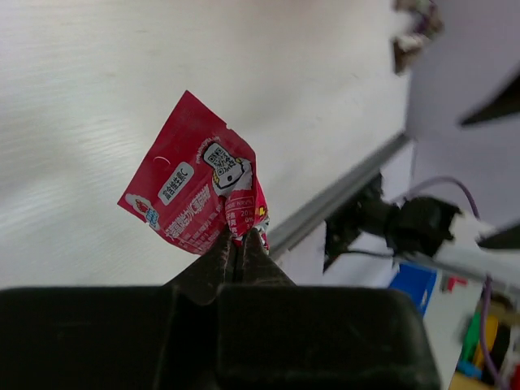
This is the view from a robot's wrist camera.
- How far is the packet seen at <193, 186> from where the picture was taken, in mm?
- It's roughly 141 mm from the lens.
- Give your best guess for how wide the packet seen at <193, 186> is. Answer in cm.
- It measures about 6.3 cm.
